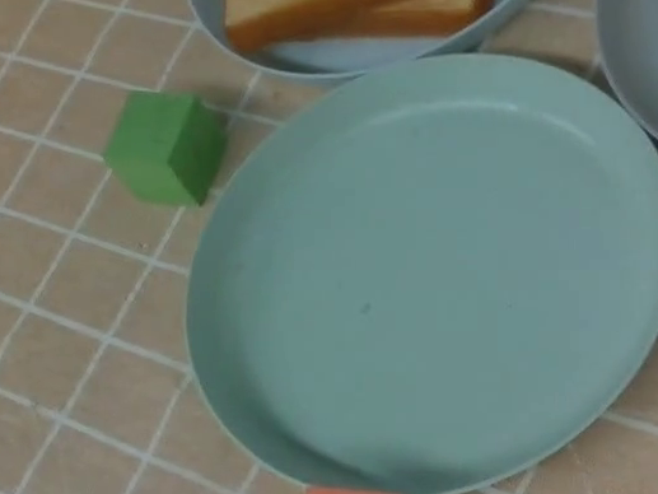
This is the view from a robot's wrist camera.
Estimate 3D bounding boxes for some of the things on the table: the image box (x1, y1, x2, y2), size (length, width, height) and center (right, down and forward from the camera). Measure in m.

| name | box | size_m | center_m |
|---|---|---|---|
| green cube | [103, 90, 227, 206] | [0.038, 0.035, 0.034] | [-0.070, -0.040, 0.509] |

